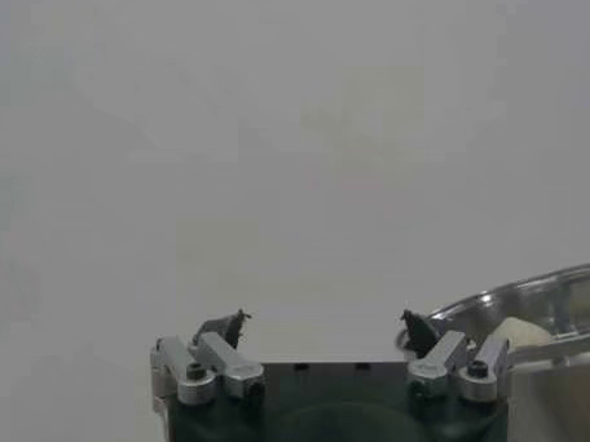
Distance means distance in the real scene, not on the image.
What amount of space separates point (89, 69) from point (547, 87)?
0.773 metres

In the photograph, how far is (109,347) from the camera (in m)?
0.632

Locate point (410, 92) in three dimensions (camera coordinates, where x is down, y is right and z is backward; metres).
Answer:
(-0.217, 0.196, -0.715)

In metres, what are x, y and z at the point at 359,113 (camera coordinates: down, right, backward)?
(-0.178, 0.106, -0.701)

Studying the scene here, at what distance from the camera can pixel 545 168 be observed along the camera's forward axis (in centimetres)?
74.4

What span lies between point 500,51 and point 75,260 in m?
0.783

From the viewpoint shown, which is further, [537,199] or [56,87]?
[537,199]

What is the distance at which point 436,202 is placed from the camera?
0.712 metres

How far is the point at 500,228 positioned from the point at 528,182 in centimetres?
9.9

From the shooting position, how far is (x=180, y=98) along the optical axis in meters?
0.658

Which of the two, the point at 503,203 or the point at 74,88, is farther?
the point at 503,203

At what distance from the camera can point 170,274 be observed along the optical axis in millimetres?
647

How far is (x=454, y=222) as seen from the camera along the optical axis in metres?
0.713

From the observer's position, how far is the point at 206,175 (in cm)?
66.0

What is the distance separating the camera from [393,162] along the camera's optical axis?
706 mm

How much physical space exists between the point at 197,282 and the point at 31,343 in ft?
0.821

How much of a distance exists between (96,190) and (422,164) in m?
0.519

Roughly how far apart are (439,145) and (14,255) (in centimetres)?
68.4

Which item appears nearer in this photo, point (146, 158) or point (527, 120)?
point (146, 158)

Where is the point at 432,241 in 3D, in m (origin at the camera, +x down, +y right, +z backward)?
(0.033, 0.230, -0.705)

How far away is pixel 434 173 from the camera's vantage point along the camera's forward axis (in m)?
0.715
